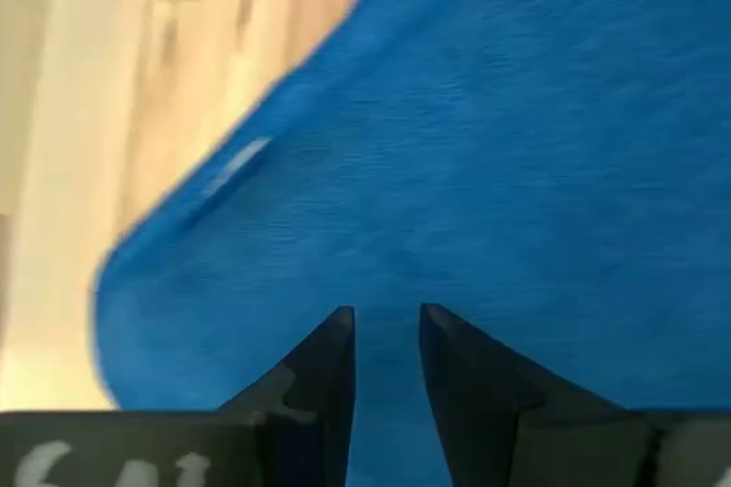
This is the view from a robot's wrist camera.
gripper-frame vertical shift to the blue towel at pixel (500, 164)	up by 37 mm
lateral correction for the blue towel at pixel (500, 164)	right
